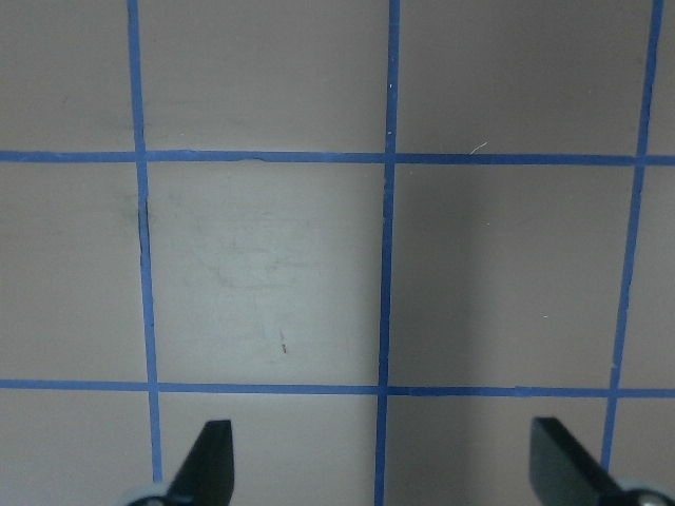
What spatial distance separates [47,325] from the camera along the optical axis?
0.504m

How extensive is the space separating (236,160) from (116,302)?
192mm

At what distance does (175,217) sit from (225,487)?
1.263 feet

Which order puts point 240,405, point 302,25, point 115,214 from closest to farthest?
1. point 302,25
2. point 115,214
3. point 240,405

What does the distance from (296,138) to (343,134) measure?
0.147 ft

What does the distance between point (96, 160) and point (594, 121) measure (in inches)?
18.97

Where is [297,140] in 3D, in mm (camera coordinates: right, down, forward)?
(-43, -107, 471)

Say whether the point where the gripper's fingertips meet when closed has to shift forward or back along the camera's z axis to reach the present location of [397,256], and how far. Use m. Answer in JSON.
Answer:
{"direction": "forward", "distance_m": 0.329}

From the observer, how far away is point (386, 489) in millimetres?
533

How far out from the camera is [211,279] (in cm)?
49.5

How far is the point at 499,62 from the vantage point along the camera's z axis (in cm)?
45.7

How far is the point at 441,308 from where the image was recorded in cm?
49.8

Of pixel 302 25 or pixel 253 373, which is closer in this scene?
pixel 302 25

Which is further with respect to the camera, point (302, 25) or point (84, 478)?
point (84, 478)

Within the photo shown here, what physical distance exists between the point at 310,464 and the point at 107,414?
224 millimetres

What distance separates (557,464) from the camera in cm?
12.7

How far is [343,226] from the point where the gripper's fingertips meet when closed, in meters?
0.335

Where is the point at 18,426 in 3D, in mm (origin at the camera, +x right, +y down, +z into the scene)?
(-349, 188, 523)

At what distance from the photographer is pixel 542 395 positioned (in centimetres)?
51.3

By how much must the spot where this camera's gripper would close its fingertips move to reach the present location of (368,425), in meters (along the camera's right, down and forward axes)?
(0.016, 0.126, 0.359)

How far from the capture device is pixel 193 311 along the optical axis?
0.500m

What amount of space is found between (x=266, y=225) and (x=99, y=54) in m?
0.223

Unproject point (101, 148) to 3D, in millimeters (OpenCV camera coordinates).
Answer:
(-233, -101, 473)

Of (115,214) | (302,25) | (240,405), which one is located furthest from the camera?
(240,405)

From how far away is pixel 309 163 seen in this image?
1.557 feet

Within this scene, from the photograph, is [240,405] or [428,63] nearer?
[428,63]

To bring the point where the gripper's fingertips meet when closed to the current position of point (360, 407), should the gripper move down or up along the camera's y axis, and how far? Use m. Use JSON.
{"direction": "down", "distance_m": 0.106}
